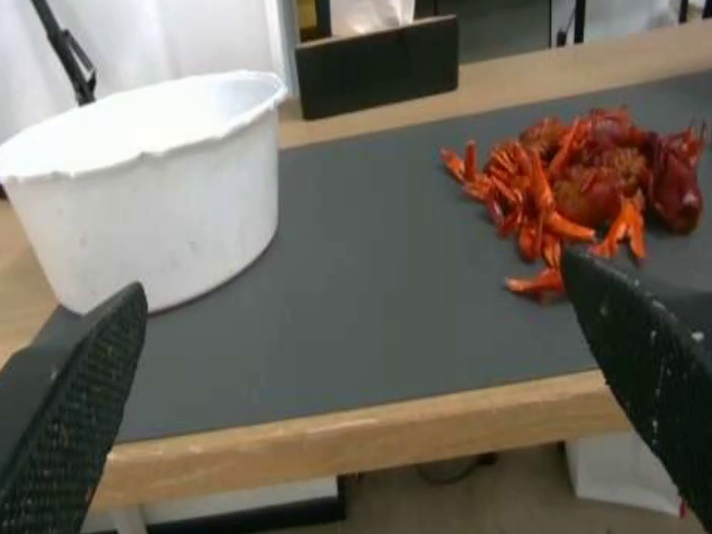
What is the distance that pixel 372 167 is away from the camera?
520 millimetres

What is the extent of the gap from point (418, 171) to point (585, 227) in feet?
0.594

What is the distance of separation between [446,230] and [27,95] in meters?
0.783

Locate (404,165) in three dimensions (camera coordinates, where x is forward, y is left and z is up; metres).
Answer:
(0.514, -0.050, 0.078)

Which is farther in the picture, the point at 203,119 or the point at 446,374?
the point at 203,119

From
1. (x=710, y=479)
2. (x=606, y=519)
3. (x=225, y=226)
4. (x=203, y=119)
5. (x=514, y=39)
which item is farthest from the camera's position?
(x=514, y=39)

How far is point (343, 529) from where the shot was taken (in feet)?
3.770

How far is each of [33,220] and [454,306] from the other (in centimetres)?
29.5

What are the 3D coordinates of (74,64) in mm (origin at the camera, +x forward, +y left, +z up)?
(679, 409, 220)

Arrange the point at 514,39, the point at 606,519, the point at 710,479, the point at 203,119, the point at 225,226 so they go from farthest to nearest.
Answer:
the point at 514,39 → the point at 606,519 → the point at 203,119 → the point at 225,226 → the point at 710,479

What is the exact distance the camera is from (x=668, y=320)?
96 mm

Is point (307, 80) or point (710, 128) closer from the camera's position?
point (710, 128)

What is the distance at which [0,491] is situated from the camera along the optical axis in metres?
0.067

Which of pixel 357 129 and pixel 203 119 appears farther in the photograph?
pixel 357 129

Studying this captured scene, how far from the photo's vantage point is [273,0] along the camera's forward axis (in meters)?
0.756

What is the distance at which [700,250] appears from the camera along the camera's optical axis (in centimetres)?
35.5

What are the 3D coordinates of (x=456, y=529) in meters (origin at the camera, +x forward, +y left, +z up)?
(1.130, -0.218, -0.428)

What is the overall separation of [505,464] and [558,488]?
0.374ft

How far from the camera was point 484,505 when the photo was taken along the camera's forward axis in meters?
1.164

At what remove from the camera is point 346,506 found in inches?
46.63

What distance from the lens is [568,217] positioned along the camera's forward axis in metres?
0.358

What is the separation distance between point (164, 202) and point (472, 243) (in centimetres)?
22.4

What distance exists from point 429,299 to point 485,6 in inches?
98.50
